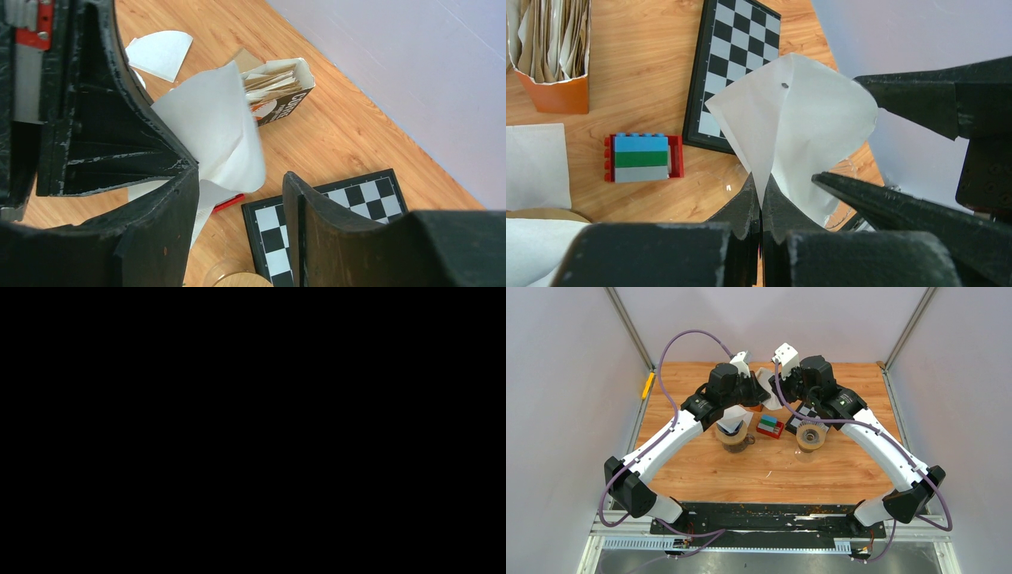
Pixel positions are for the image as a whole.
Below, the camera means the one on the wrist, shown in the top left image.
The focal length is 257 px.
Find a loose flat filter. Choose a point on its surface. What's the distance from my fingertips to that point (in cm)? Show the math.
Where the fingertips would meet: pixel (240, 173), depth ≈ 14.9 cm
Loose flat filter: pixel (160, 52), depth ≈ 52.3 cm
Forward = object depth - fingertip depth = 52.3 - 14.9 = 37.4 cm
Right of the fingertips ≈ -17.9 cm
Down from the fingertips ≈ -20.2 cm
Distance = sqrt(forward^2 + right^2 + down^2) = sqrt(37.4^2 + (-17.9)^2 + (-20.2)^2) = 46.1 cm
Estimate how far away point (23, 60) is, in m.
0.081
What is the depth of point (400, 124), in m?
0.596
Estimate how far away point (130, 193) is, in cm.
16.5
